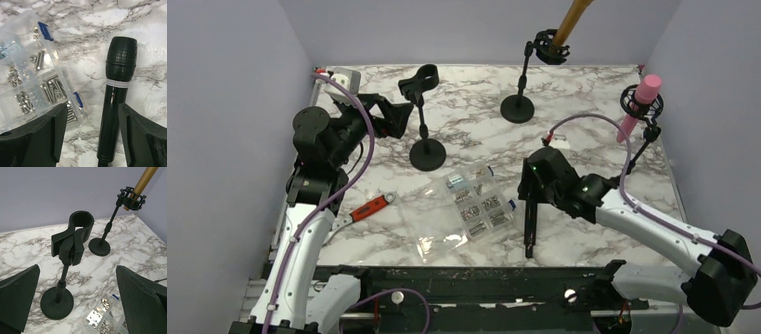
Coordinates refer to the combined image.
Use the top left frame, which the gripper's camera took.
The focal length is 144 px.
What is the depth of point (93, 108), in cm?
25.9
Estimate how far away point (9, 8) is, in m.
0.263
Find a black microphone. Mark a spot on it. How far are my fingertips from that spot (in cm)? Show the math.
Where the fingertips would meet: at (92, 107), depth ≈ 14.9 cm
Black microphone: at (117, 83), depth ≈ 20.6 cm
Ahead = object depth - fingertip depth = 20.6 - 14.9 = 5.7 cm
Right of the fingertips ≈ 3.4 cm
Down from the fingertips ≈ -2.6 cm
Total distance = sqrt(ahead^2 + right^2 + down^2) = sqrt(5.7^2 + 3.4^2 + (-2.6)^2) = 7.1 cm
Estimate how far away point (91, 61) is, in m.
0.247
